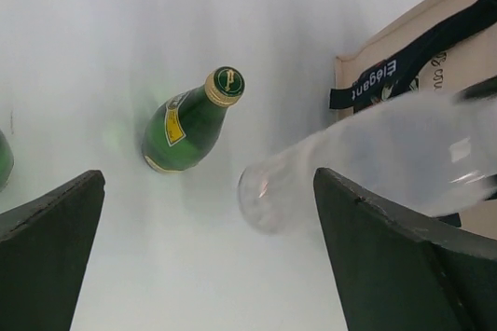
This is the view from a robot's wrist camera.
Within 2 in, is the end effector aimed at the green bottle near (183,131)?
Nope.
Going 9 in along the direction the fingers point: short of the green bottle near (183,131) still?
Nope.
